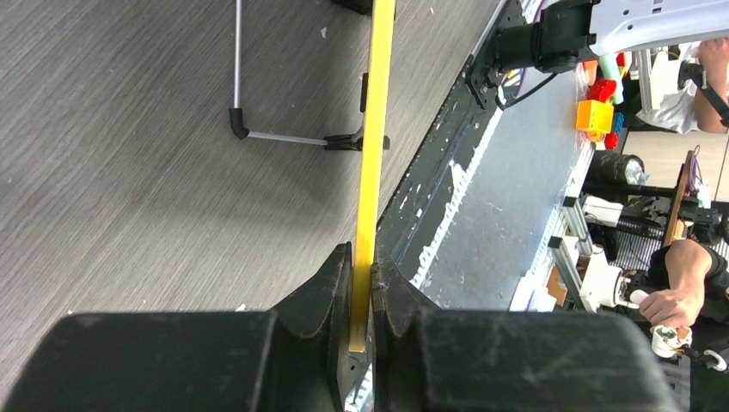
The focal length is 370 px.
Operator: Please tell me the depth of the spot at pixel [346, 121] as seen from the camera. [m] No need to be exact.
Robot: 0.40 m
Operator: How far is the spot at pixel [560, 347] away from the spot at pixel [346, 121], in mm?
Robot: 385 mm
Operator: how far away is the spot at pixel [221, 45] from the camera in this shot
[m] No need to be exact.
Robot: 0.30 m
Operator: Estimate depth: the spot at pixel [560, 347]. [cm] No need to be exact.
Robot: 3 cm
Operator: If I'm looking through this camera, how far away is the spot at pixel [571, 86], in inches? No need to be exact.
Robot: 33 in
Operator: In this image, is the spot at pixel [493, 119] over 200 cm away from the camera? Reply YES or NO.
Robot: NO
